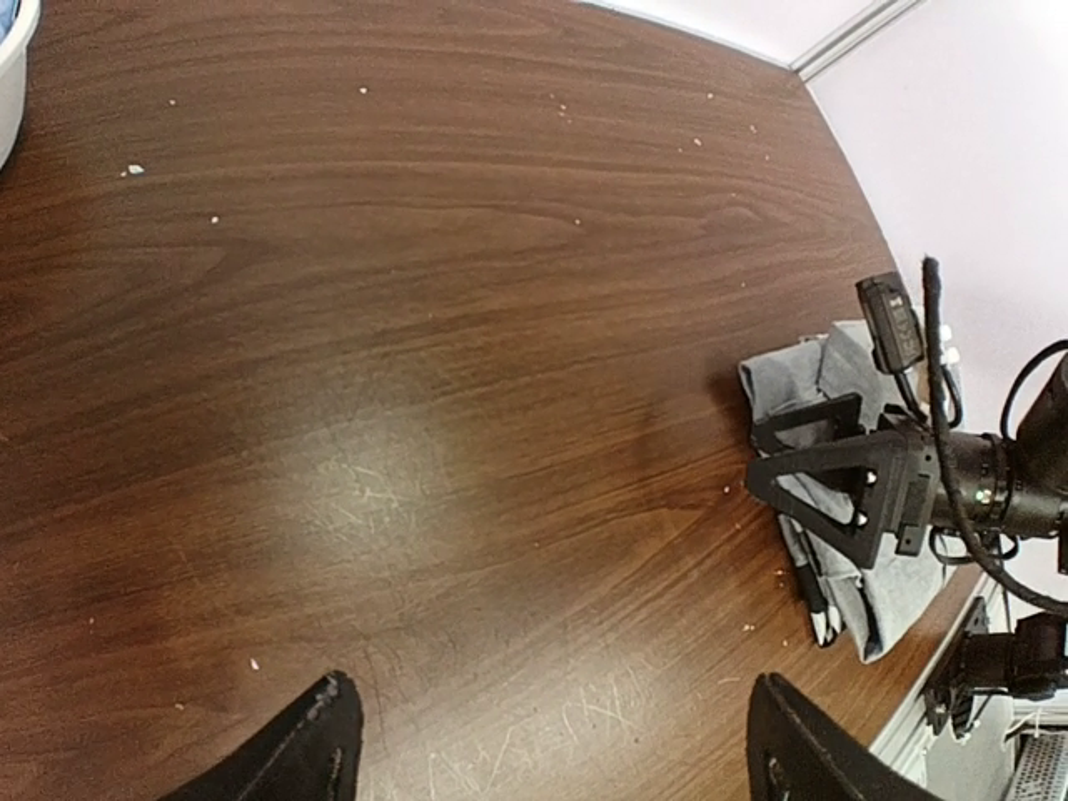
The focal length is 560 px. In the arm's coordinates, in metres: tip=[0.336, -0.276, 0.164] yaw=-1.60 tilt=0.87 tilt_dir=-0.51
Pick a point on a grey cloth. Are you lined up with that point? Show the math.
Grey cloth: at (880, 599)
Spot straight below the gripper: (378, 639)
Gap right in the image ≈ 0.297 m
Gap up in the image ≈ 0.008 m
Image right, in the arm's axes = (cos(yaw), sin(yaw)) = (cos(-1.60), sin(-1.60)) = (-0.029, -1.000)
Image up, in the arm's axes = (-sin(yaw), cos(yaw)) = (1.000, -0.029)
Move = gap right × image right + gap up × image up = 0.297 × (-0.029, -1.000) + 0.008 × (1.000, -0.029) = (-0.001, -0.297) m
Target = tip + move = (0.336, -0.276) + (-0.001, -0.297) = (0.335, -0.573) m
Distance to move = √((-0.001)² + (-0.297)²) = 0.297 m
Lined up (within 0.02 m)? 0.297 ≥ 0.02, so no
